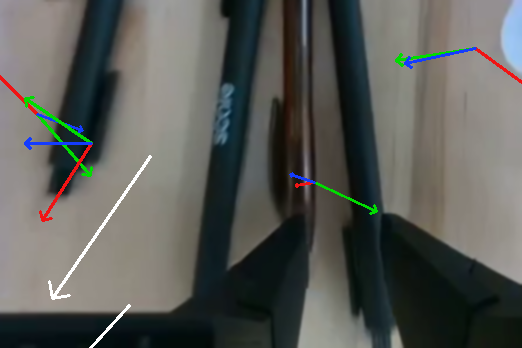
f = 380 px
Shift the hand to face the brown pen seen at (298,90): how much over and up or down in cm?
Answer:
1.6 left / 3.8 up
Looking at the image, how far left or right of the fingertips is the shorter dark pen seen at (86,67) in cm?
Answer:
8.1 left
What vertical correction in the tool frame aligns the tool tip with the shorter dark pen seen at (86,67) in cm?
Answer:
4.5 up
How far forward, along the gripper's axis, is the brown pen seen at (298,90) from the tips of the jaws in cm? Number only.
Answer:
2.4
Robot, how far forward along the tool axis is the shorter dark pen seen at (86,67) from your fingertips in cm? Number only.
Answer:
2.4
